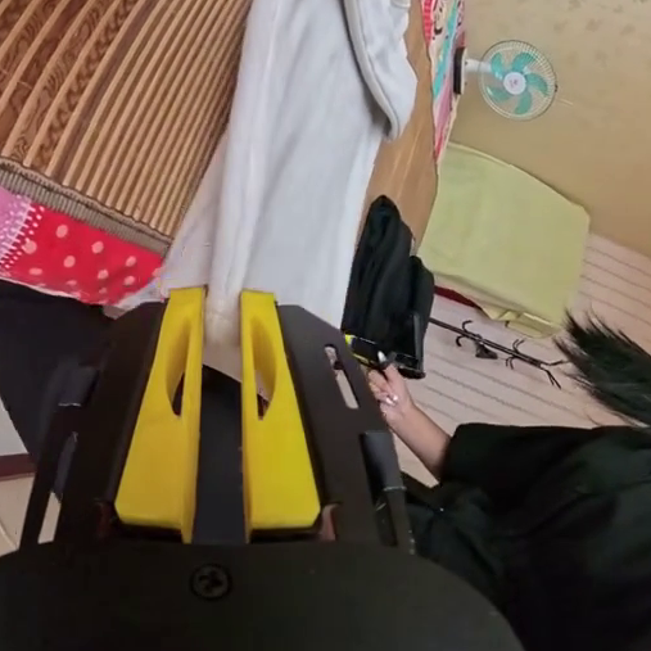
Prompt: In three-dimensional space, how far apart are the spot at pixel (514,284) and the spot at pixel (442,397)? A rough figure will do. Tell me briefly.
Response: Just about 0.9m.

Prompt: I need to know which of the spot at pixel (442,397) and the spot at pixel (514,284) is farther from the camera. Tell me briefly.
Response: Farther: the spot at pixel (442,397)

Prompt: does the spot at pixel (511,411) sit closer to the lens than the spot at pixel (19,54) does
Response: no

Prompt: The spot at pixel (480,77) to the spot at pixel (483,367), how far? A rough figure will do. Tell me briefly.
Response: Looks like 1.9m.

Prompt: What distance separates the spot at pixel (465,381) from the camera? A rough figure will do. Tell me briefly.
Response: Roughly 2.6m.

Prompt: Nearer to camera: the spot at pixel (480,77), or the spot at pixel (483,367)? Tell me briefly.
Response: Closer: the spot at pixel (480,77)

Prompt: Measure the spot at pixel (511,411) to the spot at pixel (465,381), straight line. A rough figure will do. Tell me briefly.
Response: Just about 0.4m.

